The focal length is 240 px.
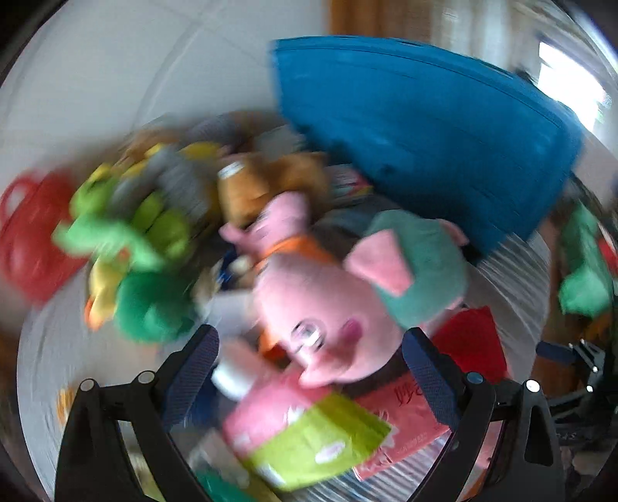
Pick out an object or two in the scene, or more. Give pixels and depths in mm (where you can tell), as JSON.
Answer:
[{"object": "red bear-shaped case", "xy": [28, 232]}, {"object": "tall blue crate", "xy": [424, 131], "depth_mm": 238}, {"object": "pink-and-green pack", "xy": [304, 429], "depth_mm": 152}]

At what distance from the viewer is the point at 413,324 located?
0.172m

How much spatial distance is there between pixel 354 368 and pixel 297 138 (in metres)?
0.632

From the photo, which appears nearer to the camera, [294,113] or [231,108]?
[294,113]

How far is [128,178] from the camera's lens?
221 mm

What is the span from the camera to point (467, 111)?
0.571 feet

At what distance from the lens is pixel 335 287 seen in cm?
16.6

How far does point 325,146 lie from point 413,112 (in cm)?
22.4

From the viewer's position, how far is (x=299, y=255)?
0.184 m

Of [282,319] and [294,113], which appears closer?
[282,319]

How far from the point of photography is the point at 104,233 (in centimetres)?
19.1

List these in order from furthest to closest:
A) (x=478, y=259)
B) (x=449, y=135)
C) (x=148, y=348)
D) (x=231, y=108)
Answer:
(x=231, y=108), (x=478, y=259), (x=148, y=348), (x=449, y=135)

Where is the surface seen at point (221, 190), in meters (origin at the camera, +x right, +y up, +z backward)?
(-0.122, 0.099, -0.308)

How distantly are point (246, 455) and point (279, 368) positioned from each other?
0.101 metres

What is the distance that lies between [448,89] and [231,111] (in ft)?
2.054

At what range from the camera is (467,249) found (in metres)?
0.314

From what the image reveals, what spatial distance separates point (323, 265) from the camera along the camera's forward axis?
18.1cm

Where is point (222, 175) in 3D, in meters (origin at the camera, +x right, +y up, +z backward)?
(-0.112, 0.112, -0.284)
